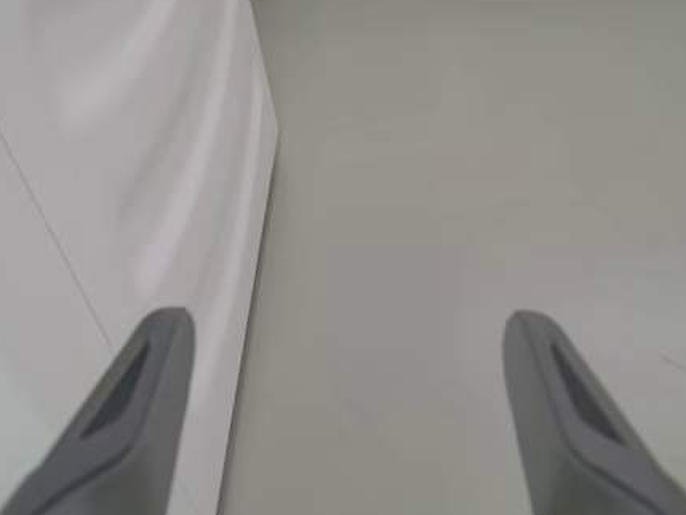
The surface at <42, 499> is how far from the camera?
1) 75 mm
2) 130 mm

1

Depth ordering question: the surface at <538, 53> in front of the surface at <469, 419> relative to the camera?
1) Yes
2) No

2

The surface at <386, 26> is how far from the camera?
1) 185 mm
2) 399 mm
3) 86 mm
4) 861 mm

4

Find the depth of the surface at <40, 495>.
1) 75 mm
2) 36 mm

1

